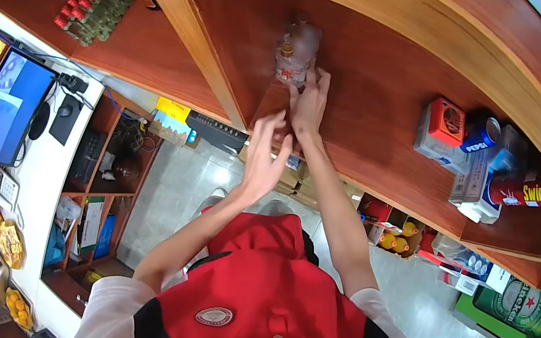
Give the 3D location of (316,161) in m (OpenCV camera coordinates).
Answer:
(0.086, -0.014, 0.481)

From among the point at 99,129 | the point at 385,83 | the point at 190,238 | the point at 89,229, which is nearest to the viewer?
the point at 190,238

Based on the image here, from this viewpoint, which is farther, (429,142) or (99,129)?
(99,129)

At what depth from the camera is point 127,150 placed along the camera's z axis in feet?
4.845

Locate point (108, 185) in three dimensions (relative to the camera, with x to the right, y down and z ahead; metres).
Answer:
(-1.007, 0.106, 1.378)

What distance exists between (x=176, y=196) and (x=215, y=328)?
1.398 metres

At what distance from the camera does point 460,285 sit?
1.308 meters

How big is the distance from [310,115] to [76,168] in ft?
3.217

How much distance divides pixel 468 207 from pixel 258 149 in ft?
1.682

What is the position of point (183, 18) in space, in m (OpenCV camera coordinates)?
(-0.068, -0.124, 0.177)

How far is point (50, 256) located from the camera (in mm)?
816

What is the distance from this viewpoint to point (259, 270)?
1.221 ft

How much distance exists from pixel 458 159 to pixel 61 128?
1.357 meters

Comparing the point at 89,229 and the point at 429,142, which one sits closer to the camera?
the point at 429,142

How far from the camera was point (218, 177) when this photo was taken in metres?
1.567

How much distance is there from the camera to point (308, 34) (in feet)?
1.554

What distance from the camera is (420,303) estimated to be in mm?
1495

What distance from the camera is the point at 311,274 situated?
15.59 inches

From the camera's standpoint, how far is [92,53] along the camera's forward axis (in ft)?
1.958

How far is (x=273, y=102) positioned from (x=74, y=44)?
68.4cm

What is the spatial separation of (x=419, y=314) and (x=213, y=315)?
1.930 meters

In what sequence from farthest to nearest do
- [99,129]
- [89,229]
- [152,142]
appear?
[152,142] → [89,229] → [99,129]

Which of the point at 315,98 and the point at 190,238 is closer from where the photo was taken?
the point at 190,238
